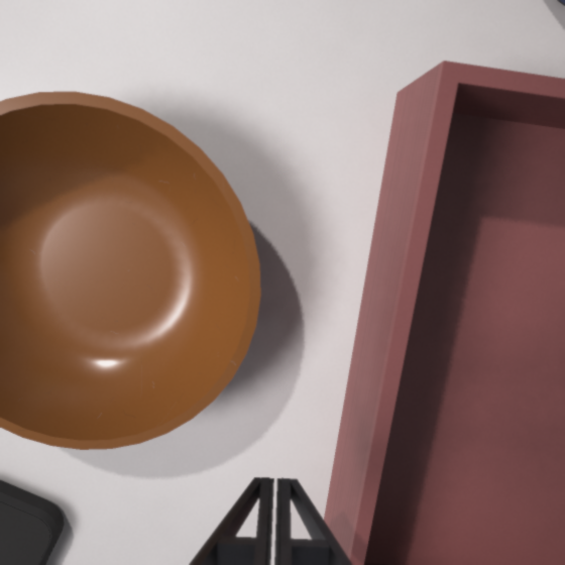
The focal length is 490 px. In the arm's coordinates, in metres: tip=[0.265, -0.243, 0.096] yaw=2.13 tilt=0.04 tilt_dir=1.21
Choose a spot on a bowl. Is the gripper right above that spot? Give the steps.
Bowl: pixel (115, 273)
Spot straight below the gripper: (274, 390)
Gap right in the image ≈ -0.052 m
Gap up in the image ≈ 0.041 m
Image right, in the arm's axes = (cos(yaw), sin(yaw)) = (cos(2.13), sin(2.13)) = (-0.531, 0.848)
Image up, in the arm's axes = (-sin(yaw), cos(yaw)) = (-0.848, -0.531)
Move = gap right × image right + gap up × image up = -0.052 × (-0.531, 0.848) + 0.041 × (-0.848, -0.531) = (-0.007, -0.066) m
Goal = tip + move = (0.265, -0.243) + (-0.007, -0.066) = (0.258, -0.309) m
Distance to move = √((-0.007)² + (-0.066)²) = 0.066 m
Lined up (within 0.02 m)? 0.066 ≥ 0.02, so no
